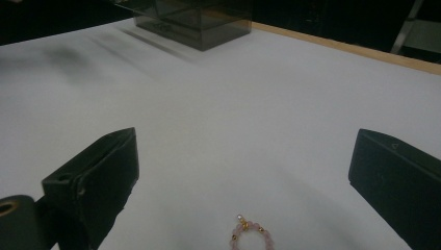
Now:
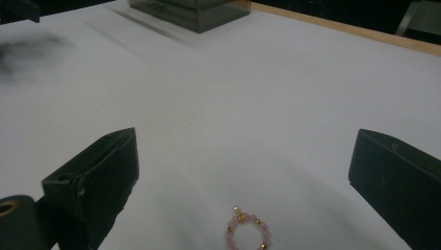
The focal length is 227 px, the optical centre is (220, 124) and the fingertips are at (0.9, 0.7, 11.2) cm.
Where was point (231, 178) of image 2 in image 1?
[234, 188]
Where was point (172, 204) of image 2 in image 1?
[176, 212]
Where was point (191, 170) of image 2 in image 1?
[194, 179]
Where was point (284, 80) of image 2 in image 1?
[283, 95]
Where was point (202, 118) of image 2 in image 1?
[203, 129]
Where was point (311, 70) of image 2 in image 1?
[309, 86]
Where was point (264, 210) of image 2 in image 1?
[266, 219]
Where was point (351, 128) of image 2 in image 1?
[348, 141]
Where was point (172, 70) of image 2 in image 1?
[176, 85]
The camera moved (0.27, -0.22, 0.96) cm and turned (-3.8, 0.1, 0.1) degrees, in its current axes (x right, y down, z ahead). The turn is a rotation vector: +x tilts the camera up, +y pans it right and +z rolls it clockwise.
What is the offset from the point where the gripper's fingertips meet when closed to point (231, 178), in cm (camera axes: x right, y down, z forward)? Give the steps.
Match in image 1: (234, 188)
Lens distortion: small
Corrected for the turn = (234, 188) rotated by (3.8, -0.1, -0.1) degrees = (233, 172)
Parallax in y = 172 - 178 = -6 px, too small to triangulate
Depth ≈ 16.8 cm
Right of the camera = (x - centre x) × depth / focal length = (231 - 220) × 16.8 / 227 = 0.8 cm
Down from the camera = (y - centre y) × depth / focal length = (178 - 124) × 16.8 / 227 = 4.0 cm
Offset = (right, down, depth) - fingertips = (0.8, 4.0, 16.8) - (0.9, 0.7, 11.2) = (-0.1, 3.3, 5.6) cm
Would closing now pinch that exact spot? no
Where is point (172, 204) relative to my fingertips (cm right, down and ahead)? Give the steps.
Match in image 1: (176, 212)
Lens distortion: small
Corrected for the turn = (176, 212) rotated by (3.8, -0.1, -0.1) degrees = (177, 195)
Parallax in y = 195 - 204 = -9 px, too small to triangulate
Depth ≈ 15.4 cm
Right of the camera = (x - centre x) × depth / focal length = (172 - 220) × 15.4 / 227 = -3.3 cm
Down from the camera = (y - centre y) × depth / focal length = (204 - 124) × 15.4 / 227 = 5.4 cm
Offset = (right, down, depth) - fingertips = (-3.3, 5.4, 15.4) - (0.9, 0.7, 11.2) = (-4.2, 4.7, 4.2) cm
Would closing now pinch that exact spot? no
